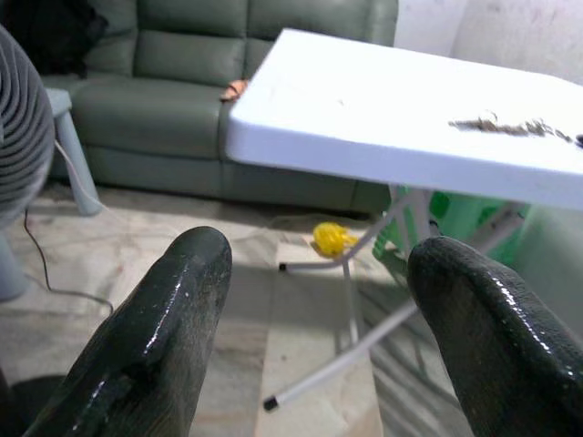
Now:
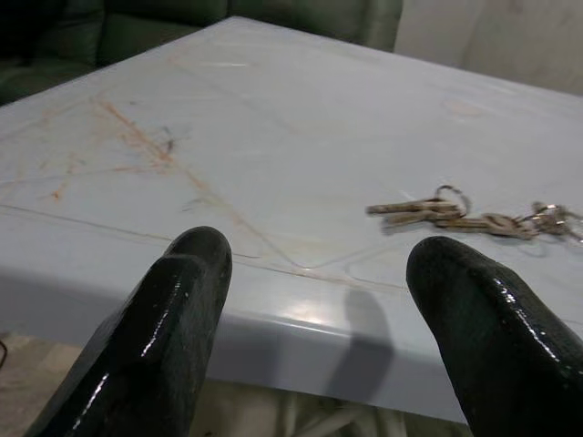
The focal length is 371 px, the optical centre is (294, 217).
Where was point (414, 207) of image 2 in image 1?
[470, 122]
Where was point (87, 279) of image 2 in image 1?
[361, 140]
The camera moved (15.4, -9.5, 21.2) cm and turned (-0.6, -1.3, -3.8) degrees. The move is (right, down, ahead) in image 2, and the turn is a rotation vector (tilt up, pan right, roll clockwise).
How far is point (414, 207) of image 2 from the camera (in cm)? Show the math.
Same point in image 1: (470, 122)
Lens distortion: small
Corrected for the turn = (470, 122) rotated by (0.6, 1.3, 3.8) degrees = (487, 129)
Disparity in y = 129 - 207 = -78 px
Pixels from centre = 129 - 217 = -88 px
Depth = (focal length * move down - pixels from centre * move ahead) / disparity = (371 * (-9.5) - (-88) * 21.2) / (-78) = (-3524.5 - (-1865.6)) / (-78) = -1658.9 / (-78) = 21.3 cm
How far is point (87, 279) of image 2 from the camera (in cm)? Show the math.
Same point in image 1: (361, 140)
Lens distortion: small
Corrected for the turn = (361, 140) rotated by (0.6, 1.3, 3.8) degrees = (375, 141)
Disparity in x = 375 - 87 = 288 px
Pixels from centre = 375 - 294 = 81 px
Depth = (focal length * move right - pixels from centre * move ahead) / disparity = (371 * 15.4 - 81 * 21.2) / 288 = (5713.4 - 1717.2) / 288 = 3996.2 / 288 = 13.9 cm
